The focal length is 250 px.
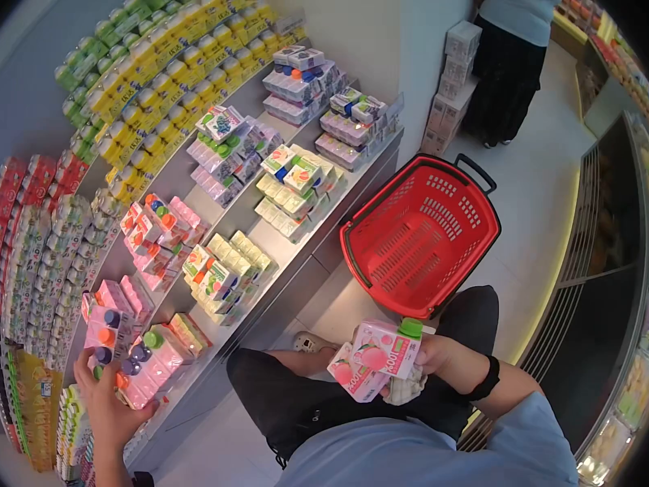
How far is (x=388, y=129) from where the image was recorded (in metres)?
0.68

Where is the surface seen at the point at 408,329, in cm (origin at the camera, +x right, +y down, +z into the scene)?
(9.1, 9.1, 24.7)

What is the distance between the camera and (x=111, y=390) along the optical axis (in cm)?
21.3

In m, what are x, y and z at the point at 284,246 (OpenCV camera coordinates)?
(-0.103, 0.007, 0.637)

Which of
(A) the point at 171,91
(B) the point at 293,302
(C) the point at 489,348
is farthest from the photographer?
(B) the point at 293,302

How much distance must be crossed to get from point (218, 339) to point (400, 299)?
70.9 cm

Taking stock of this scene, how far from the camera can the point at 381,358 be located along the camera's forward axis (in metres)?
0.25

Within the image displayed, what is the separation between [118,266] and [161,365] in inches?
17.24

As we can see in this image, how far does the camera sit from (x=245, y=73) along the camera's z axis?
0.51 m

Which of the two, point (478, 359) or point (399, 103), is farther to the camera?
point (399, 103)

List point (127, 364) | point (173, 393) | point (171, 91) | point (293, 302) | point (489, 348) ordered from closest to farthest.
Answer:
point (127, 364) < point (171, 91) < point (489, 348) < point (173, 393) < point (293, 302)

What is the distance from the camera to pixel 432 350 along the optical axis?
248 millimetres

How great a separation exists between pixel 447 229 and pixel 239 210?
841mm

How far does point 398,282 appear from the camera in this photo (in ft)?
3.35

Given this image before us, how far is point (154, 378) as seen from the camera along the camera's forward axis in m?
0.26

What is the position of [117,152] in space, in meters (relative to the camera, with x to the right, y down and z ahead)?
(-0.443, -0.206, 0.375)

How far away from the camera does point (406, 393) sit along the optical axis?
26.1cm

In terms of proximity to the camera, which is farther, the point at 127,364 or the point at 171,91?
the point at 171,91

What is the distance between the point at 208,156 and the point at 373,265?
2.522ft

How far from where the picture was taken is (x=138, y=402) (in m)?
0.23

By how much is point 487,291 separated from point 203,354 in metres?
0.79

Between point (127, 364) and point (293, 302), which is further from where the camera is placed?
point (293, 302)

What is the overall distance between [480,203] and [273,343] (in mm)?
973
